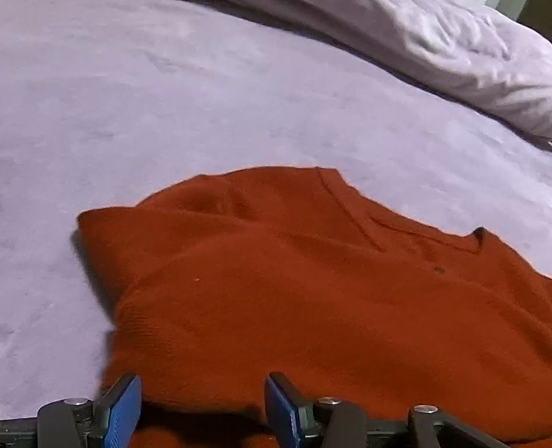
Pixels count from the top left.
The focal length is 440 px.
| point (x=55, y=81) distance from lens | 35.9cm. |
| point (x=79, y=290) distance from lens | 21.6cm. |
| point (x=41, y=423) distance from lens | 7.7cm. |
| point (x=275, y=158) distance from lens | 37.7cm. |
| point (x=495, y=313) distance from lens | 29.2cm. |
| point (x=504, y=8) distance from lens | 300.2cm. |
